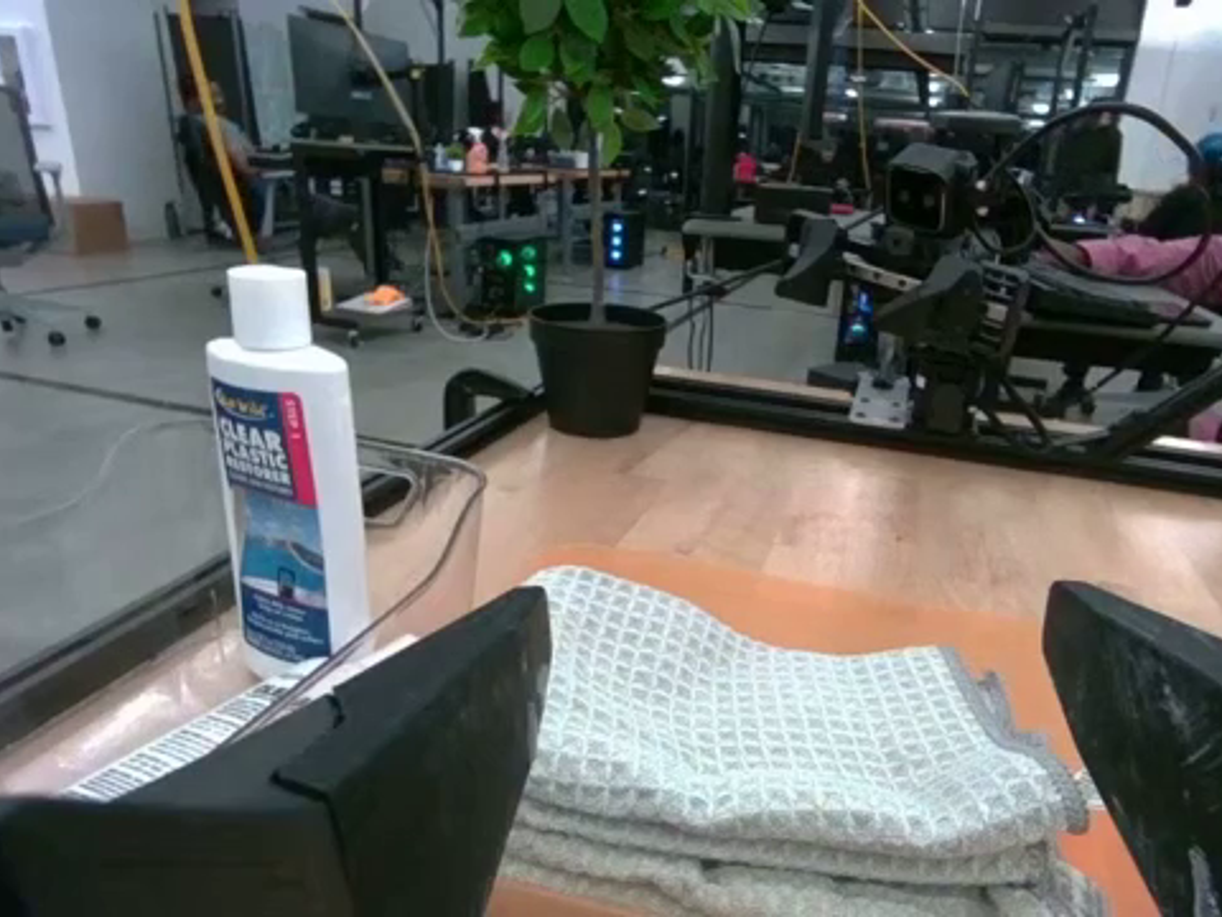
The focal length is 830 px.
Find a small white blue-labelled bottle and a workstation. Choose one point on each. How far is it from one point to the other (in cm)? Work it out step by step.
Small white blue-labelled bottle: at (283, 403), depth: about 30.8 cm
Workstation: at (894, 622), depth: about 44.2 cm
Gap across the image: about 27.9 cm
Depth gap = 44.2 - 30.8 = 13.4 cm
Total distance = sqrt(gap across the image^2 + depth gap^2) = sqrt(27.9^2 + 13.4^2) = 31.0 cm
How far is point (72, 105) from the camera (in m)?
4.891
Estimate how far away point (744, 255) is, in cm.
118.9
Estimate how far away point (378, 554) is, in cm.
36.6
